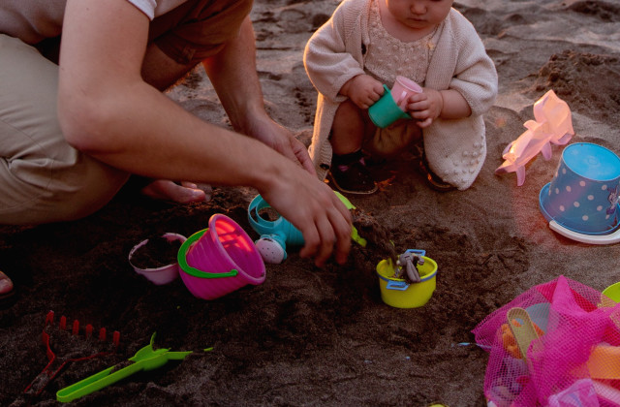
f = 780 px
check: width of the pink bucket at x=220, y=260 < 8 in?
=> yes
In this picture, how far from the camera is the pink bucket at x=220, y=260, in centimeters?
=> 103.0 cm
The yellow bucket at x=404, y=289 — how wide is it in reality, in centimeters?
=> 7.9 cm
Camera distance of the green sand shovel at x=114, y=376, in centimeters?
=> 94.7 cm
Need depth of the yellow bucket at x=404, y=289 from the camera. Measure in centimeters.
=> 104.9 cm
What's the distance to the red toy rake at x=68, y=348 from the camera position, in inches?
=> 39.5 in
